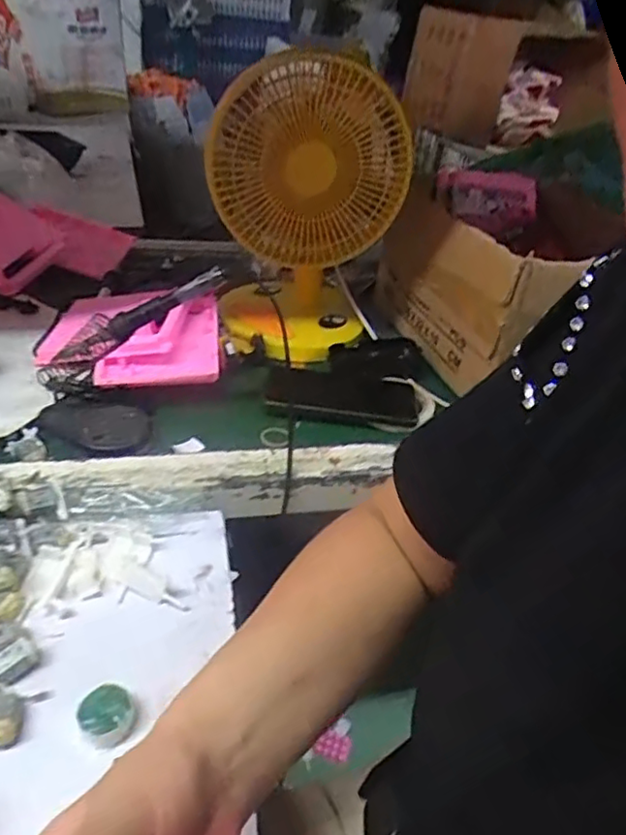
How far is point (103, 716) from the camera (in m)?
0.384
